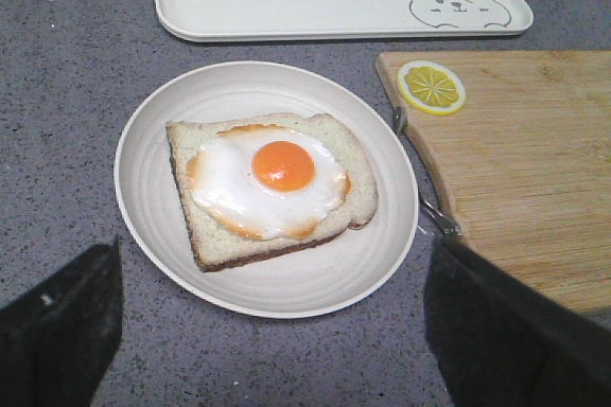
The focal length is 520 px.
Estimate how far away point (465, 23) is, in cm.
52.1
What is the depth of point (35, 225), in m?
0.31
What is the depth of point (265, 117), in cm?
37.1
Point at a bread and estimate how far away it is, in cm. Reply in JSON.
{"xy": [219, 248], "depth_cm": 30.7}
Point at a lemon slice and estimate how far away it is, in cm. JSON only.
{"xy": [428, 84], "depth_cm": 43.1}
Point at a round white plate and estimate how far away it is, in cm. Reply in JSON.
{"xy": [319, 280], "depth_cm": 32.0}
